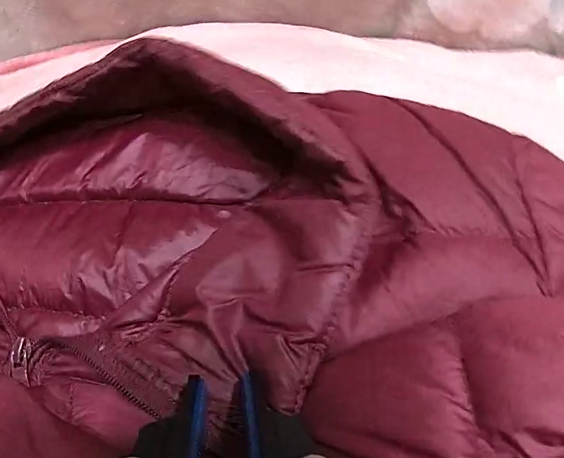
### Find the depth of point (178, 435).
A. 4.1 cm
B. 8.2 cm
B

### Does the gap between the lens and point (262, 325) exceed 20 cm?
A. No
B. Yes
A

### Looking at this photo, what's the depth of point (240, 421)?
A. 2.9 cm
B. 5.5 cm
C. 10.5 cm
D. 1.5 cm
C

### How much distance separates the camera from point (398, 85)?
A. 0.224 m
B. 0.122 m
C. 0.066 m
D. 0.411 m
A

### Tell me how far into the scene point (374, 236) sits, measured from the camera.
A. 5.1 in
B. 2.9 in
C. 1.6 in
A

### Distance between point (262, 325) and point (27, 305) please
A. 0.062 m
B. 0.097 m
B

